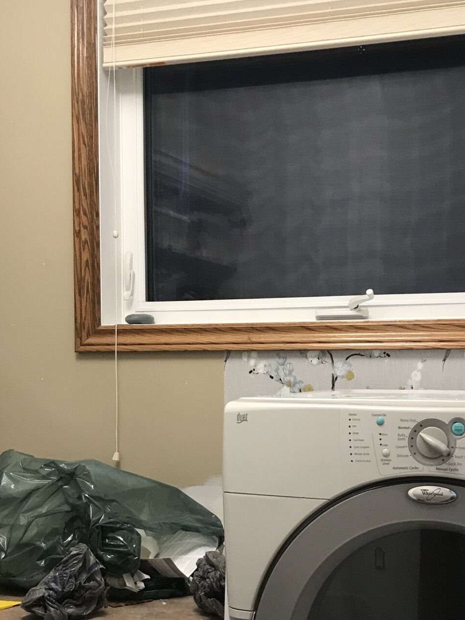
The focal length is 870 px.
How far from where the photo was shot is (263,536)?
4.14ft

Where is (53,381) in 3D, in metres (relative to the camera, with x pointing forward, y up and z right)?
(2.14, -0.18, -0.44)

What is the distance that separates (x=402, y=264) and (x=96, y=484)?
2.76 feet

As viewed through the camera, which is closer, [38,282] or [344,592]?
[344,592]

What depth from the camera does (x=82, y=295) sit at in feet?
6.93

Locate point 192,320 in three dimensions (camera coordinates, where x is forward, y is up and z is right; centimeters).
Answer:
(213, -3, -10)

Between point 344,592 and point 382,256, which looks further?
point 382,256

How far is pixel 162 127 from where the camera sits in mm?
2208

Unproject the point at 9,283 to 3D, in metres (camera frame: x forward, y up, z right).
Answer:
(2.21, 0.06, -0.56)

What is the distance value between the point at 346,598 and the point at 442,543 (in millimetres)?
162

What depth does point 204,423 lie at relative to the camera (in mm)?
2004

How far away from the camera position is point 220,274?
2.13 m

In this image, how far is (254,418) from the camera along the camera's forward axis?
1279 millimetres

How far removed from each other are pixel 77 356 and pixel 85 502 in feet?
1.55

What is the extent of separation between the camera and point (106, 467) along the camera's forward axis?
1.89m

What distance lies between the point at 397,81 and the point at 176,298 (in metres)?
0.72

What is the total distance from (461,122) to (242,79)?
0.53 m

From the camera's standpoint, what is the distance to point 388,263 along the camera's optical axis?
6.59 ft

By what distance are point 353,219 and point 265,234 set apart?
0.21 m

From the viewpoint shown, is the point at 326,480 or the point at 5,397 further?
the point at 5,397

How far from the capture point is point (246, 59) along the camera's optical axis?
2153mm
